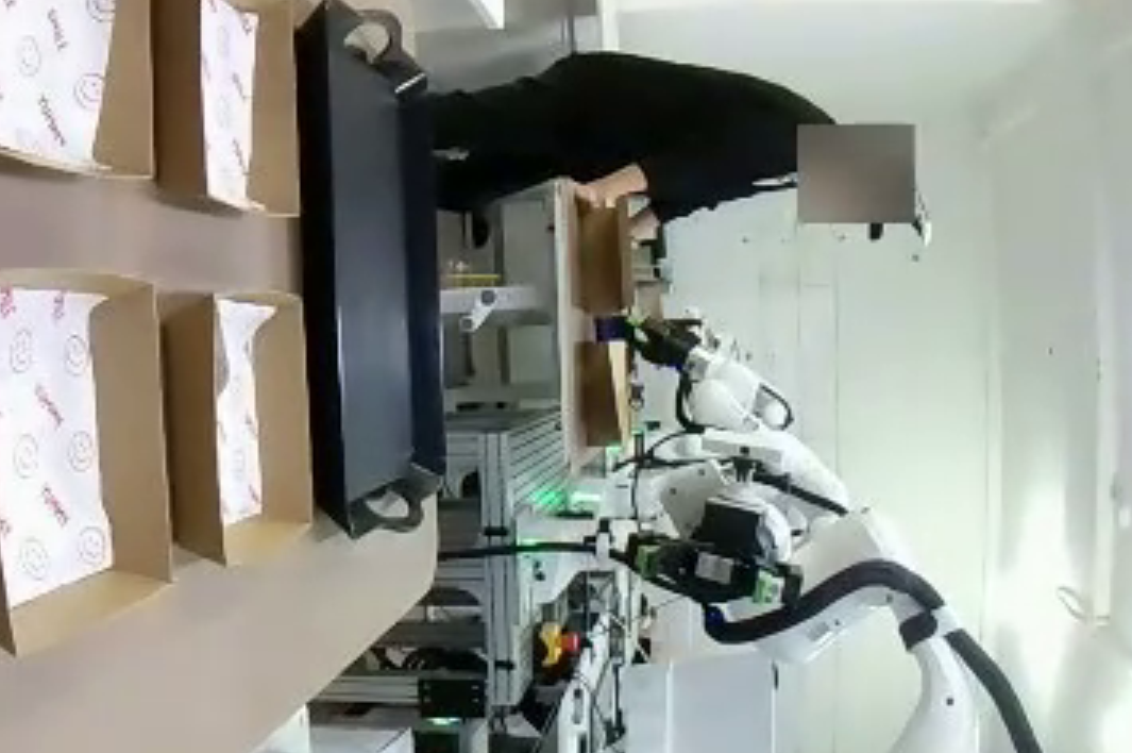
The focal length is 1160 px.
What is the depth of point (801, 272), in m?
4.297
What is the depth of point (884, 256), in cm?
424.6
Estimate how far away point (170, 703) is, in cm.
60.3
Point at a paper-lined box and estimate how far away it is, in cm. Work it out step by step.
Pixel: (46, 352)
Edge pixels: (45, 273), (66, 636)
Size in pixels = sqrt((66 - 45)^2 + (636 - 273)^2) = 364 px
True size ≈ 15.3 cm
Depth = focal length * true size / size in pixels = 1160 * 15.3 / 364 = 48.8 cm
